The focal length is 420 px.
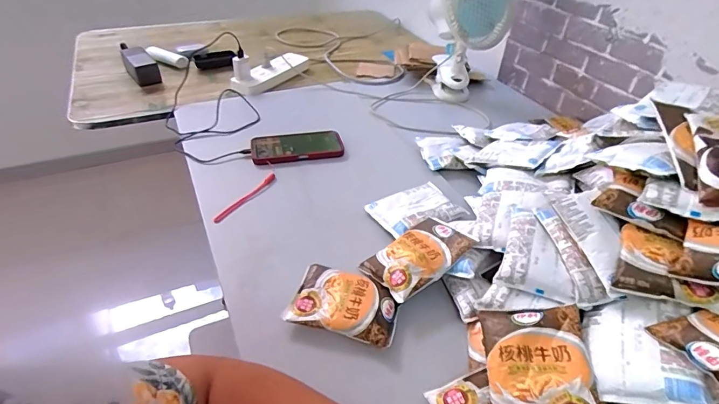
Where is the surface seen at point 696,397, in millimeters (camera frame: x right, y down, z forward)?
(270, 157, 334)

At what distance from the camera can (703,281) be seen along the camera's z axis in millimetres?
370

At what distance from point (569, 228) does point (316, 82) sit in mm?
771

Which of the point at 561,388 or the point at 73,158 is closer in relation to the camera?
the point at 561,388

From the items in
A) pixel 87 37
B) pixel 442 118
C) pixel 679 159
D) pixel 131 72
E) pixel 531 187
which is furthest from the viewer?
pixel 87 37

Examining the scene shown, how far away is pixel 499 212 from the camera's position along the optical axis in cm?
54.4

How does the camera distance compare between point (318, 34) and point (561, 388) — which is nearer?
point (561, 388)

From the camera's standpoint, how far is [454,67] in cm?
97.5

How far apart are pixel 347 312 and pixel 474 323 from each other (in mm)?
147

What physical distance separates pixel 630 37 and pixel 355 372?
0.785m

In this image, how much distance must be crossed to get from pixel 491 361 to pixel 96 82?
111.7 cm

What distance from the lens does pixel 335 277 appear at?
1.696ft

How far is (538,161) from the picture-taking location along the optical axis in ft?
2.077

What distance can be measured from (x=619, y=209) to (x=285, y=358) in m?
0.394

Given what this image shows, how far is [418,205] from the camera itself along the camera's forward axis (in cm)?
63.4

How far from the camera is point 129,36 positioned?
133.7cm

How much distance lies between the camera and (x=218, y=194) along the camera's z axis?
2.203 ft

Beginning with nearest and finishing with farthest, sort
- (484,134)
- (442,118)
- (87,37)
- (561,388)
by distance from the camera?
(561,388)
(484,134)
(442,118)
(87,37)

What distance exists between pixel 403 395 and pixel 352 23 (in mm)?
1284

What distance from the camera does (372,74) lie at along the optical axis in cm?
112.9

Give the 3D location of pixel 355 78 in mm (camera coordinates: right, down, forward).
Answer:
(-11, -325, 1098)

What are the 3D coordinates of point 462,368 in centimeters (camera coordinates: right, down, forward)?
(11.0, 17.7, 44.5)

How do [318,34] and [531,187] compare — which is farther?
[318,34]
